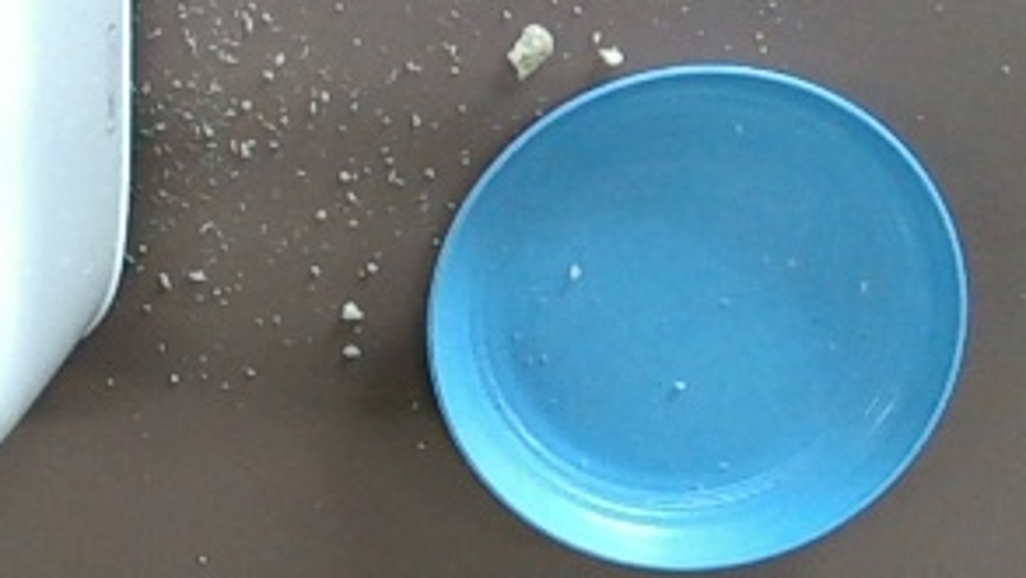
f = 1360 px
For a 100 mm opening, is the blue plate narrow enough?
no
